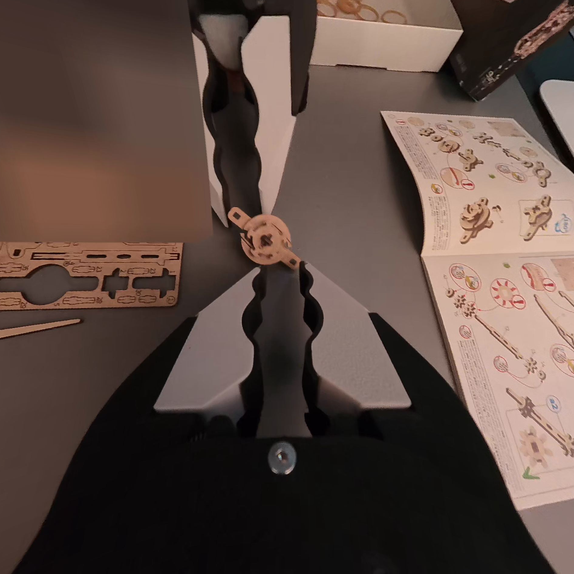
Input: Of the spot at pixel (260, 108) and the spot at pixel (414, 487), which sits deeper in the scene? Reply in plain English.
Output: The more distant is the spot at pixel (260, 108).
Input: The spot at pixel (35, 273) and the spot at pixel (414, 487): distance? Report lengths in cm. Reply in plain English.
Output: Best guess: 20.5 cm.
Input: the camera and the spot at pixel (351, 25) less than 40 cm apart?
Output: Yes
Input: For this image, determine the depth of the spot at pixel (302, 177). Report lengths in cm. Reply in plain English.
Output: The spot at pixel (302, 177) sits about 19.1 cm away.
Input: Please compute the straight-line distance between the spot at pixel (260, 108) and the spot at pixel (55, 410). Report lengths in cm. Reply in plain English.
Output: The distance is about 19.1 cm.
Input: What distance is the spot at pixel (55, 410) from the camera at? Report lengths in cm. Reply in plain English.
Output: Around 12.4 cm.
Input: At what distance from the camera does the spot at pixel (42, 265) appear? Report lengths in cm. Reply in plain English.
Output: About 14.5 cm.
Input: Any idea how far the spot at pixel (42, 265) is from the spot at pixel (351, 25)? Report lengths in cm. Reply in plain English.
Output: About 29.8 cm.
